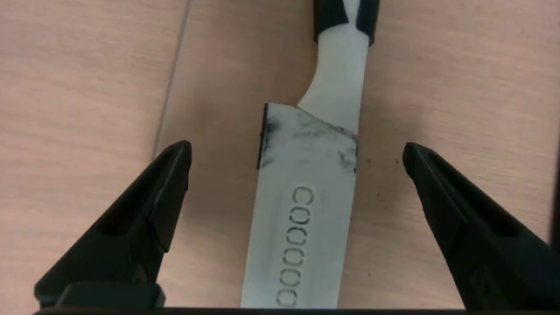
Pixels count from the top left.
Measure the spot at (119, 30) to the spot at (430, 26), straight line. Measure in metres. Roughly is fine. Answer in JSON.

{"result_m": 0.19}

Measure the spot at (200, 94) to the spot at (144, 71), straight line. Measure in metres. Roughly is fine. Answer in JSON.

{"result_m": 0.03}

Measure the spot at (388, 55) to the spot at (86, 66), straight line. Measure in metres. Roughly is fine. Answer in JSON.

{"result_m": 0.18}

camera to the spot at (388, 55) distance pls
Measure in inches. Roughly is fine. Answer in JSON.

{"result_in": 7}

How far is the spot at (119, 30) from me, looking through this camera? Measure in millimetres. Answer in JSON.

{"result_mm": 166}

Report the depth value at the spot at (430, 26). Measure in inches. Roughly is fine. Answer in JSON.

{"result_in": 7}

